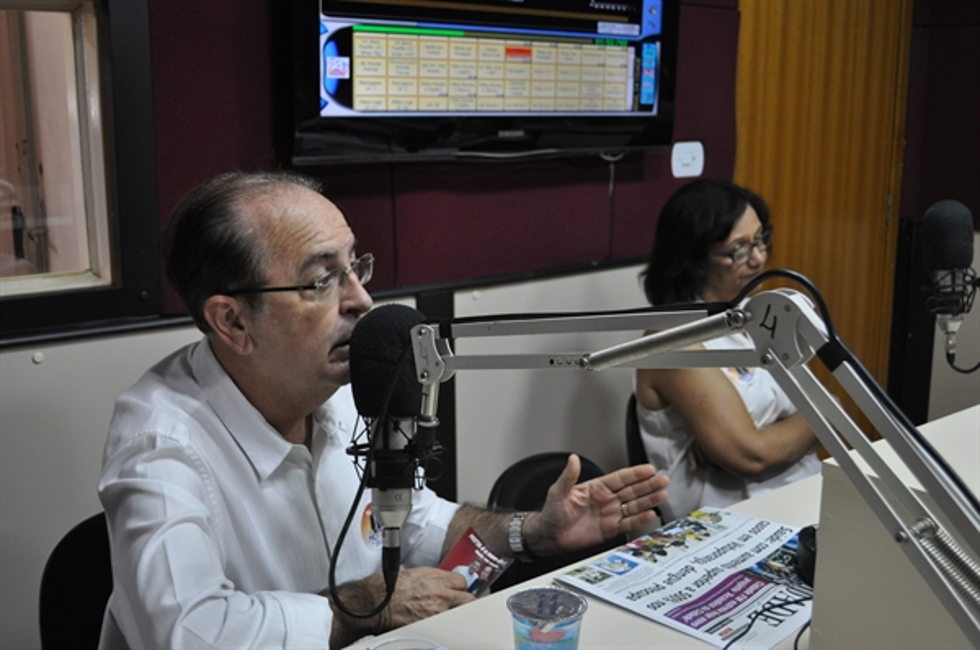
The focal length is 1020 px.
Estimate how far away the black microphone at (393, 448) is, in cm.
106.6
